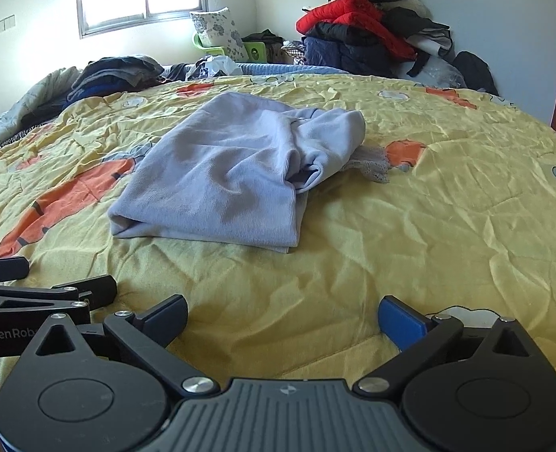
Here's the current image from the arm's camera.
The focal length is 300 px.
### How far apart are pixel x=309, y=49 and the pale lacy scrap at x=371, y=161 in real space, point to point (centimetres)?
Roughly 147.0 cm in a straight line.

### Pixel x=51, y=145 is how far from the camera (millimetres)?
439 mm from the camera.

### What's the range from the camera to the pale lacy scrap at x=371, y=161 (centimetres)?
Close to 25.1 cm.

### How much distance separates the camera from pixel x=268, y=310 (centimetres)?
14.9 cm.

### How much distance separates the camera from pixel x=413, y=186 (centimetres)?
It's about 24.1 cm away.

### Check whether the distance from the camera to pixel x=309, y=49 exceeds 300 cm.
no

